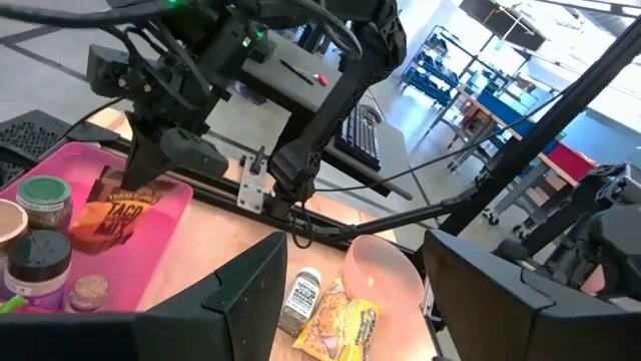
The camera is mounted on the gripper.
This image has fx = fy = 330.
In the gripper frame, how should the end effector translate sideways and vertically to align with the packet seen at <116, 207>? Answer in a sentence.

It's 23 cm left and 9 cm down.

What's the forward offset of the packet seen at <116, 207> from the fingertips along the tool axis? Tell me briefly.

Something like 22 cm.

